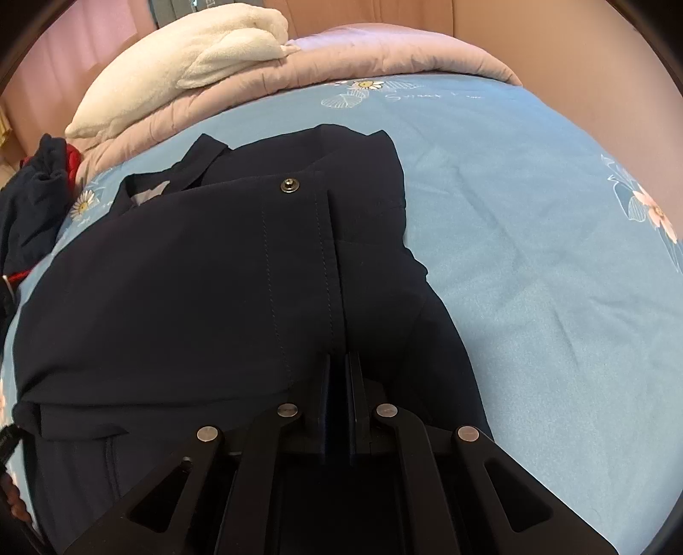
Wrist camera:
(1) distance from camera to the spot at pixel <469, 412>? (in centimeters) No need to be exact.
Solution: The spot at pixel <469, 412> has a depth from the camera of 9 cm.
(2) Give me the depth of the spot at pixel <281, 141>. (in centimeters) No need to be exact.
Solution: Looking through the camera, the spot at pixel <281, 141> is about 21 cm away.
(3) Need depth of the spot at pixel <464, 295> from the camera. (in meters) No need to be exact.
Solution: The spot at pixel <464, 295> has a depth from the camera of 0.13 m.
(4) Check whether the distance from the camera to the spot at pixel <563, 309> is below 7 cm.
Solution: No
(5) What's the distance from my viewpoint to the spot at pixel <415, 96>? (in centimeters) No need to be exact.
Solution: The spot at pixel <415, 96> is at a depth of 29 cm.
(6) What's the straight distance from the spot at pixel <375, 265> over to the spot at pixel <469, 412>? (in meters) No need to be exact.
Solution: From the spot at pixel <375, 265> to the spot at pixel <469, 412> it is 0.08 m.
